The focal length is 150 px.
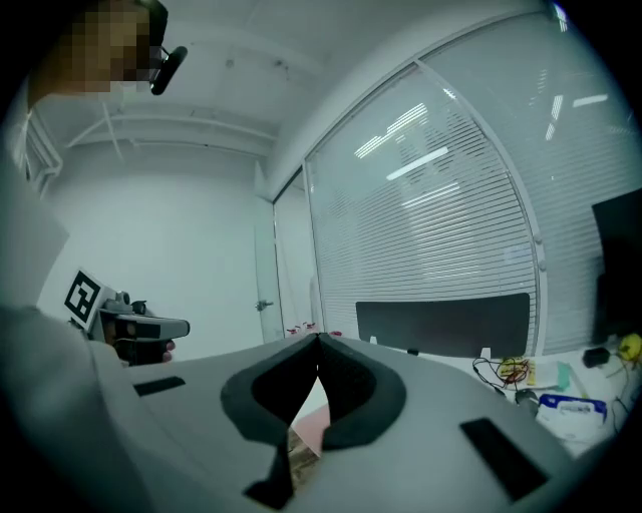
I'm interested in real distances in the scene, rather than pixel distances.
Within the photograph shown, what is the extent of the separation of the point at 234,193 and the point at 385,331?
2.42 metres

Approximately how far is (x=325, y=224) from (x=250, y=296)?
4.716 ft

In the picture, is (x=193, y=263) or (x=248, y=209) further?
(x=248, y=209)

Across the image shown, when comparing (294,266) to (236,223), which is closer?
(236,223)

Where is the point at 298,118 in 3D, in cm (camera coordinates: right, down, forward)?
(-27.5, -173.9, 148.9)

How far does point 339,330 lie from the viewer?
0.99m

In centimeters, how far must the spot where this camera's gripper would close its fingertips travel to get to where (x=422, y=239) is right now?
69.1

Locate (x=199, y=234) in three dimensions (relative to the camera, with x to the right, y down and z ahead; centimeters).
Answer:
(-152.1, -28.7, 159.6)

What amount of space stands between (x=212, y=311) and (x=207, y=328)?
21.9 centimetres

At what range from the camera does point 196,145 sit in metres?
1.59

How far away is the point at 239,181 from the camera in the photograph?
201.7cm

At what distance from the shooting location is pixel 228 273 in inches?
69.09

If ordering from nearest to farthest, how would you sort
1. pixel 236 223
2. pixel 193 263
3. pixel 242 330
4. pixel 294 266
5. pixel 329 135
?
pixel 329 135
pixel 193 263
pixel 242 330
pixel 236 223
pixel 294 266

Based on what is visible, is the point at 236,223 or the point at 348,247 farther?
the point at 236,223

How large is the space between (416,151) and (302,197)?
127.5cm

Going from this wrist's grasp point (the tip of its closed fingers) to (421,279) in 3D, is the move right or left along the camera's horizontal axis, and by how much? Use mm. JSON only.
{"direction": "right", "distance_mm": 460}

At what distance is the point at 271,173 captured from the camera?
79.97 inches

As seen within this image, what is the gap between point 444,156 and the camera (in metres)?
0.48

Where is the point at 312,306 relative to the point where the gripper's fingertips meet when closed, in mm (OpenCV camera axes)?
(-118, 706, 2201)

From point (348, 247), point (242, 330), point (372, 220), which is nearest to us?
point (372, 220)

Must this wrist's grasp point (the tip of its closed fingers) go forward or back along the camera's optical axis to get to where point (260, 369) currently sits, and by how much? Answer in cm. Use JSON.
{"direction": "back", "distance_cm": 4.5}

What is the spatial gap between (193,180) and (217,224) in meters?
0.75

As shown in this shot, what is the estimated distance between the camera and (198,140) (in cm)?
150.7

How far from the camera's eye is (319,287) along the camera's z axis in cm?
114.8

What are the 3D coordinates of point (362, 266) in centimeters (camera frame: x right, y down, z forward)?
(24.6, 4.8, 86.5)

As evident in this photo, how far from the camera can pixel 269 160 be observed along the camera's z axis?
2.14m

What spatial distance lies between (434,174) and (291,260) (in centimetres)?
198.9
